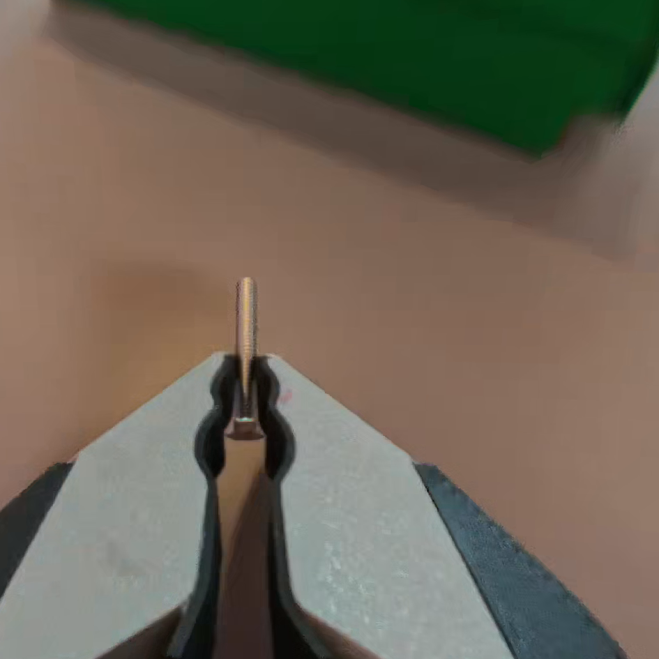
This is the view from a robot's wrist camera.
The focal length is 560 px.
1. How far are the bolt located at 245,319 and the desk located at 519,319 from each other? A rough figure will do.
11 cm
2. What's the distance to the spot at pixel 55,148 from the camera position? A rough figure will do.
25 cm
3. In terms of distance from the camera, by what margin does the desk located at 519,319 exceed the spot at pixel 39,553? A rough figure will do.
15 cm
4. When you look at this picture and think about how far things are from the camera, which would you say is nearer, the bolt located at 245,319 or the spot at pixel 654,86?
The bolt located at 245,319
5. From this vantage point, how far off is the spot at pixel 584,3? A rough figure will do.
20 cm
